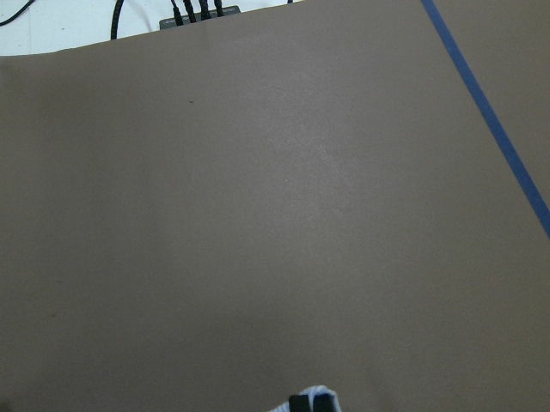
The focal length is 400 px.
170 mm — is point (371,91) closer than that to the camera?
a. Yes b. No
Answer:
b. No
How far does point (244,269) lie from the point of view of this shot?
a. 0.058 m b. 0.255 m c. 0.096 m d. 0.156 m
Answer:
b. 0.255 m
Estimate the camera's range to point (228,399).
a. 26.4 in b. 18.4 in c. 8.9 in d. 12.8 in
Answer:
c. 8.9 in
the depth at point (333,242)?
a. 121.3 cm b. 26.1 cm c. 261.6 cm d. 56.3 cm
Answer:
b. 26.1 cm
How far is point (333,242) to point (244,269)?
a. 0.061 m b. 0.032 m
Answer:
a. 0.061 m
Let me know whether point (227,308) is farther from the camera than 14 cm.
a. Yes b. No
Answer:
a. Yes
